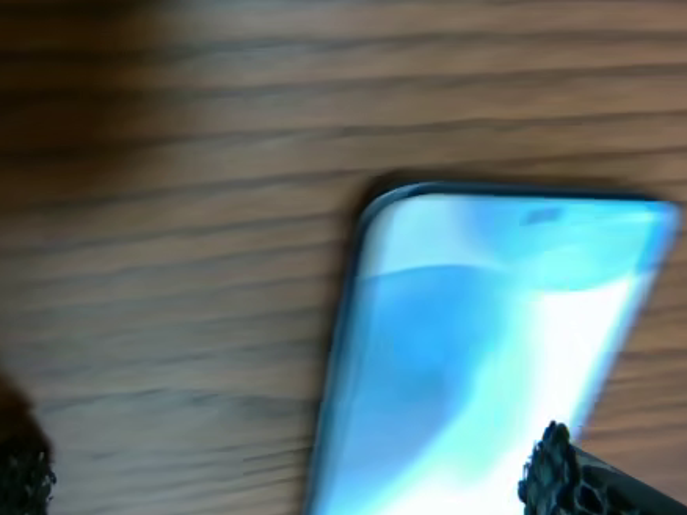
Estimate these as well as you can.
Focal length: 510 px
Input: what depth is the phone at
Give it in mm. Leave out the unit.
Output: 105
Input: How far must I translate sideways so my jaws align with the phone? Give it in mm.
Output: right 44
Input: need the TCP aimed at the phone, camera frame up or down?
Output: up
